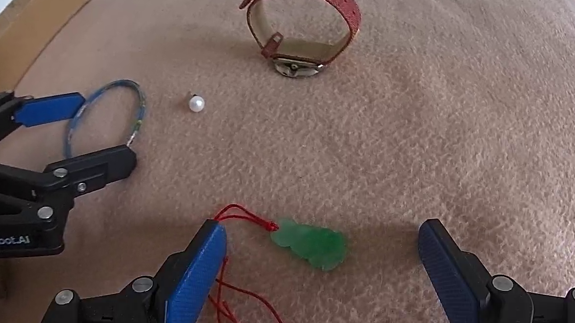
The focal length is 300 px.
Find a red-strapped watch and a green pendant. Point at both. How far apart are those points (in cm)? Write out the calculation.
Red-strapped watch: at (294, 57), depth ≈ 15.9 cm
Green pendant: at (321, 246), depth ≈ 11.3 cm
Offset across the image ≈ 8.8 cm
Depth offset = 15.9 - 11.3 = 4.6 cm
Distance = √(offset across the image² + depth offset²) = √(8.8² + 4.6²) = 9.9 cm
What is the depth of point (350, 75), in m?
0.158
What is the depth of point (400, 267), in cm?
10.8
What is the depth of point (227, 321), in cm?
9.9
